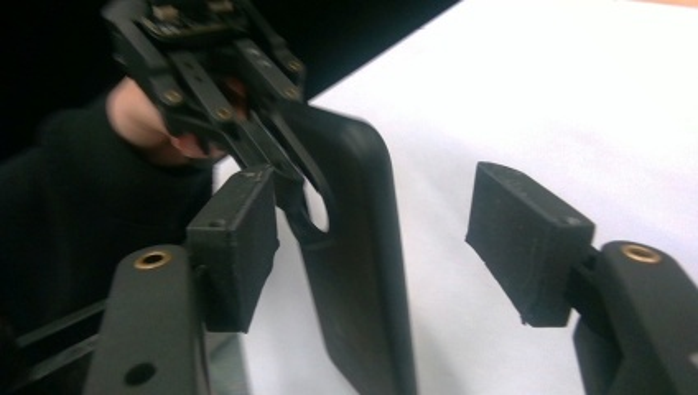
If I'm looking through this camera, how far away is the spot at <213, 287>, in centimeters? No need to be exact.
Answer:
7 cm
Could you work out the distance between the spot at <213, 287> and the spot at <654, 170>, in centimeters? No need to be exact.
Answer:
29 cm
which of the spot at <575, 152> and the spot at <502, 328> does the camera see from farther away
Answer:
the spot at <575, 152>
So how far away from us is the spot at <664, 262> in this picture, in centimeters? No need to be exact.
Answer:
7 cm
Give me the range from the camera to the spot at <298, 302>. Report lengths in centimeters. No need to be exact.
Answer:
30 cm
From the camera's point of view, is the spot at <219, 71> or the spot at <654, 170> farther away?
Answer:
the spot at <654, 170>
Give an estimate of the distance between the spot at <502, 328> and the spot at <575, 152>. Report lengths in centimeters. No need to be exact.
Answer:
15 cm
